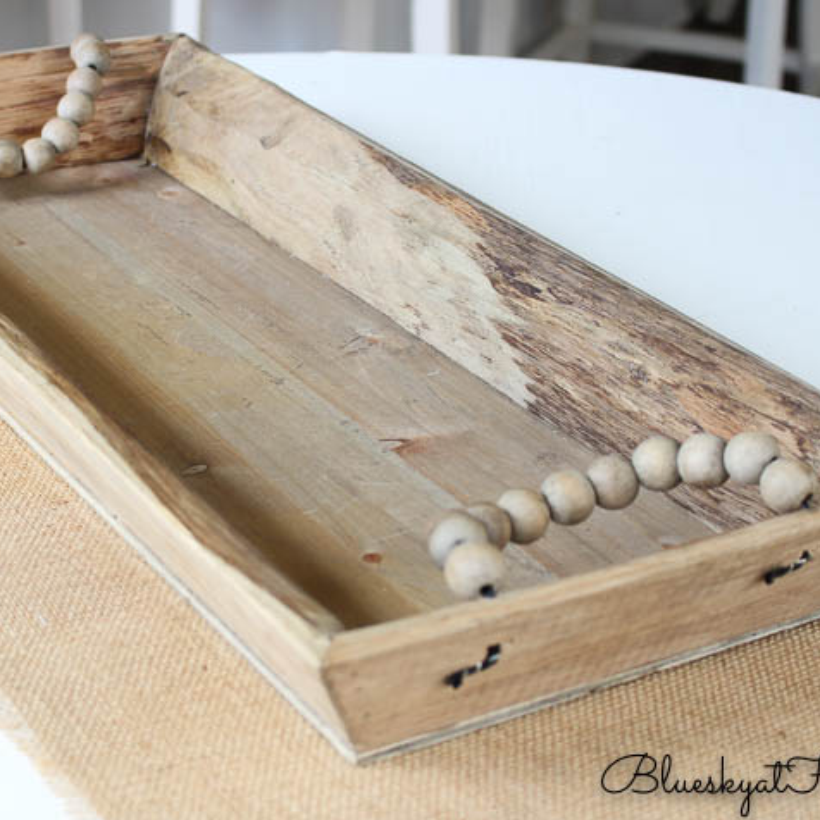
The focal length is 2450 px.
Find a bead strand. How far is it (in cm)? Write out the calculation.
Pixel: (607, 490)
Edges: (428, 548), (803, 462)
Size in pixels = √((803 - 428)² + (548 - 462)²) = 385 px
Physical size ≈ 15.9 cm
Distance = focal length · physical size / size in pixels = 2450 · 15.9 / 385 = 101.2 cm
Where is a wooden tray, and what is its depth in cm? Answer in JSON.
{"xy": [335, 383], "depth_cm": 120.7}
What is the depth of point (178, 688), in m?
0.98
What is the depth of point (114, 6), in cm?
269.9
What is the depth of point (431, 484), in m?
1.12
